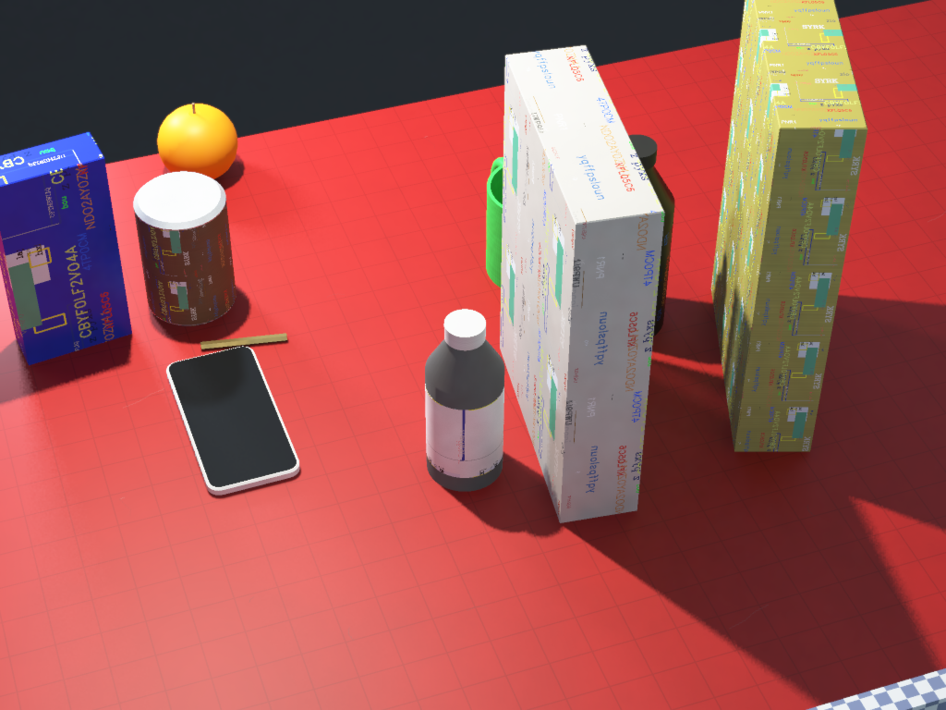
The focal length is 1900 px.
1. The box at <577, 280> vs the spot at <163, 482>: is the first one nearer the camera? True or false?
true
2. How far are the can at <185, 248> and the box at <577, 280> from each other?
The can at <185, 248> and the box at <577, 280> sit about 0.4 meters from each other.
3. What's the z-distance of the bottle at <465, 406> from the camera?
Relative to the camera, the bottle at <465, 406> sits at a depth of 1.4 meters.
4. How far off is the can at <185, 248> from whoever took this picture?
From the lens, the can at <185, 248> is about 1.5 meters away.
5. How far is the spot at <573, 395> from where the picture was taken?
The camera is separated from the spot at <573, 395> by 1.3 meters.
6. Is the spot at <231, 114> nearer to the camera than the spot at <483, 479>, or the other way round?
Between the spot at <483, 479> and the spot at <231, 114>, the one closer to the camera is the spot at <483, 479>.
7. Tell me the distance between the camera and the spot at <718, 267>.
Measured from the camera, the spot at <718, 267> is 1.6 meters away.
8. please estimate depth for the spot at <855, 279>
From the viewpoint of this photo, the spot at <855, 279> is 1.6 meters away.
